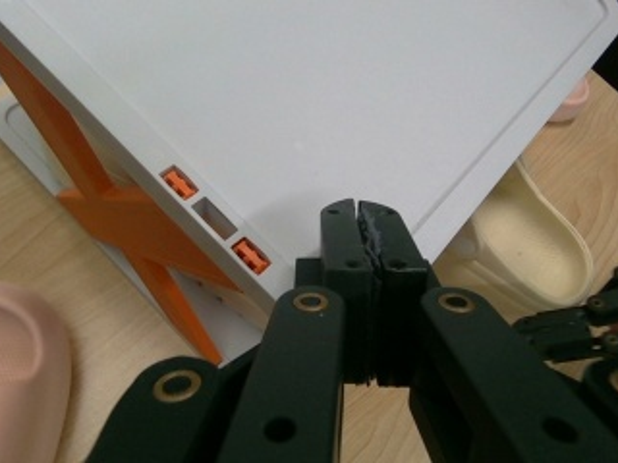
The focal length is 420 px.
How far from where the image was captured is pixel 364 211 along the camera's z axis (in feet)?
0.322

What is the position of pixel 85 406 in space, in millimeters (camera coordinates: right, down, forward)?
(-121, 95, 228)

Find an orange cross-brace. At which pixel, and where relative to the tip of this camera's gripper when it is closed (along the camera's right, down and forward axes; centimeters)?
(138,226), offset (-7.5, -0.4, 4.6)

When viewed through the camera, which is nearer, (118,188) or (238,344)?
(118,188)

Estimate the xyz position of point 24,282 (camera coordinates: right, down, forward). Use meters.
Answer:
(-0.168, 0.030, 0.248)

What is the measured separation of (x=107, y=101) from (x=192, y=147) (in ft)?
0.081

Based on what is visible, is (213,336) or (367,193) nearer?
(367,193)

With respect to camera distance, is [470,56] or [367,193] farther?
[470,56]

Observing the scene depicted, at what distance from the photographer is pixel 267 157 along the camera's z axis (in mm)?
118

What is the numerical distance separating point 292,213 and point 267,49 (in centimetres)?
5.6

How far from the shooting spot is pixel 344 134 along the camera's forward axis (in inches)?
5.03

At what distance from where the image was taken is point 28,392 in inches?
7.48

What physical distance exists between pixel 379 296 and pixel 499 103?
108 millimetres

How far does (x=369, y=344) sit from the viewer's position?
0.266 ft

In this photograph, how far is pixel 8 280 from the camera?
0.246m

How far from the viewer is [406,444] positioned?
0.260m

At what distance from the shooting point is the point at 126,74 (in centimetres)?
11.5

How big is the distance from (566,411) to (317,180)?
0.277 ft
